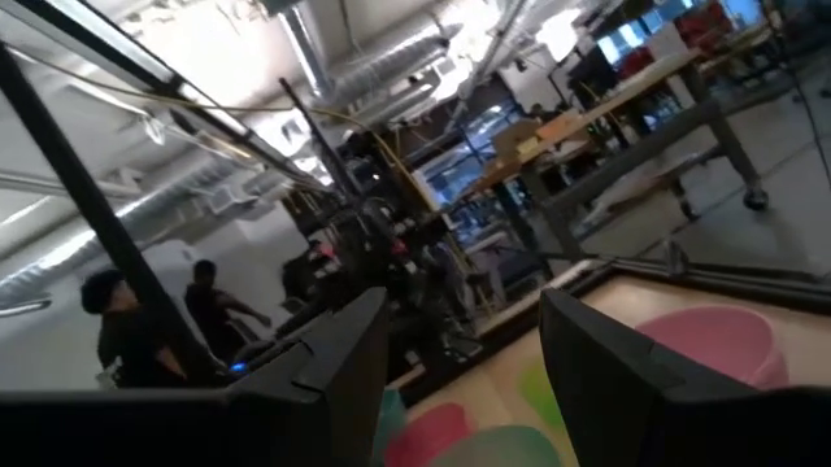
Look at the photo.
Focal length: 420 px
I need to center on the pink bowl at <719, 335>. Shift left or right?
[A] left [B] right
[B] right
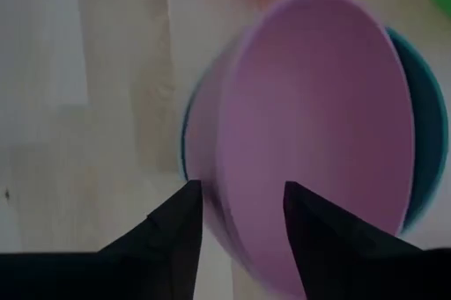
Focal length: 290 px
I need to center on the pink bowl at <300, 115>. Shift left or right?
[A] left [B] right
[B] right
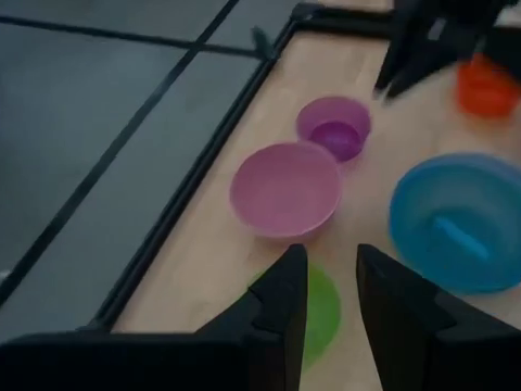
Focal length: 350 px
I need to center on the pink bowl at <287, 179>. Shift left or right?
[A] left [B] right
[A] left
